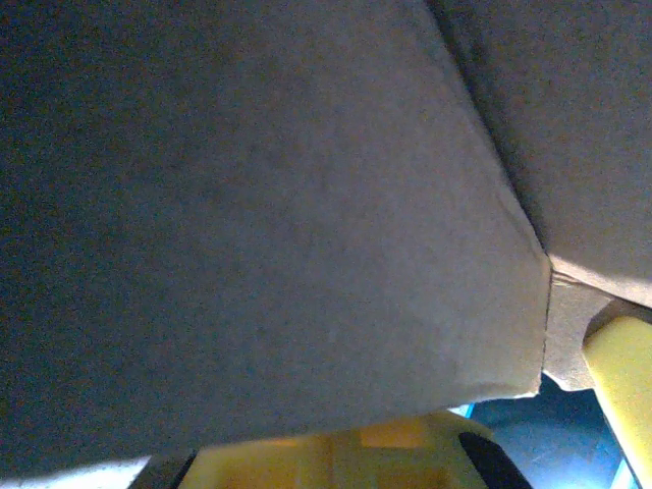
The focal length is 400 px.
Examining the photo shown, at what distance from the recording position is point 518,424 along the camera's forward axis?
2.090 ft

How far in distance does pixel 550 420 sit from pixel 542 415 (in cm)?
1.2

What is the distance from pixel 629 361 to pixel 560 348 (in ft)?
0.048

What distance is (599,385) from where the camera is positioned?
97 mm

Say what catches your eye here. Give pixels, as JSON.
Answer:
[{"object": "cardboard panel", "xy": [265, 204]}]

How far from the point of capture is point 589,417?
1.901 ft

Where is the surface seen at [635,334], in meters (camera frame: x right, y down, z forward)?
(0.074, 0.022, 0.094)

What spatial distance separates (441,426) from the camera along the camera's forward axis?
0.212 feet

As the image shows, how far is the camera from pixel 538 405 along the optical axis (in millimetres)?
623

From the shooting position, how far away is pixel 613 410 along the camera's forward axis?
92 millimetres

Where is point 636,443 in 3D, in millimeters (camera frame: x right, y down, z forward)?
(68, 44, 86)

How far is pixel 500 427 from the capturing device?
0.652 m

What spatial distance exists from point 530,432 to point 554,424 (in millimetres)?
40

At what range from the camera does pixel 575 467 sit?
22.90 inches
